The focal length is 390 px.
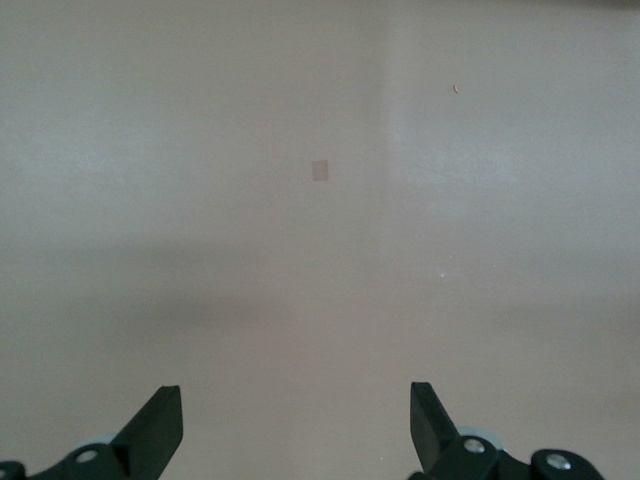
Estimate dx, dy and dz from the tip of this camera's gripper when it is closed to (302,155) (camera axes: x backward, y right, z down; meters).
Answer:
(-0.399, -0.020, -0.191)

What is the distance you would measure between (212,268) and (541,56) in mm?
569

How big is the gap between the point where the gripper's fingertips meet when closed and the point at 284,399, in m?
0.491

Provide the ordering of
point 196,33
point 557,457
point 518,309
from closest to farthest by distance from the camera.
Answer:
1. point 557,457
2. point 196,33
3. point 518,309

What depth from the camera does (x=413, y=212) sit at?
57.8 centimetres

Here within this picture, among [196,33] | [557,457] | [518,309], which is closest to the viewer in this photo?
[557,457]

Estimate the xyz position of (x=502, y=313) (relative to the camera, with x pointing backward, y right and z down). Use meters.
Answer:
(-0.602, 0.280, 0.108)

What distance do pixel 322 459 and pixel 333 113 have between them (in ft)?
1.793

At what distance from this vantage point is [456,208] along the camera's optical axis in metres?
0.578

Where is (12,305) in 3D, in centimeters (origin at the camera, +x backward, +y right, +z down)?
(-58.5, -47.3, 9.3)

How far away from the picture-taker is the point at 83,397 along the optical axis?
1.995ft

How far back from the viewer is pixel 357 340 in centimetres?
60.4

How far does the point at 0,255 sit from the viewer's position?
57.5 centimetres

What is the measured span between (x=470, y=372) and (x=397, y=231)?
25.8 centimetres

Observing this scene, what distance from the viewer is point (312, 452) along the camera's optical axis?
0.630 meters

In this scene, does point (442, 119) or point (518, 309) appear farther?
point (518, 309)

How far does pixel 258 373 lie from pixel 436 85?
0.509m

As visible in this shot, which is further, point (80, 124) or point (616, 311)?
point (616, 311)

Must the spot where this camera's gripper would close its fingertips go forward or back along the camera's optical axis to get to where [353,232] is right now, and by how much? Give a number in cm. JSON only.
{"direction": "forward", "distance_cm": 41.6}

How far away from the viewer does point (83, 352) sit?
598 mm

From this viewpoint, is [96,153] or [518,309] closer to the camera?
[96,153]

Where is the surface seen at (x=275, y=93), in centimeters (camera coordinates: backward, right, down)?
(-55.0, -6.8, -21.5)

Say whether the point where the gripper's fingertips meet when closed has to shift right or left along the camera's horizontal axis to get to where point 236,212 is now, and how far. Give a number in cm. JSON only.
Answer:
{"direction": "left", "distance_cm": 11.8}

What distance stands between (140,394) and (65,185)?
339 mm

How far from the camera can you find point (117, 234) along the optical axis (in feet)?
1.885

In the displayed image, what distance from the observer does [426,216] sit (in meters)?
0.579

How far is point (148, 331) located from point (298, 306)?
0.235m
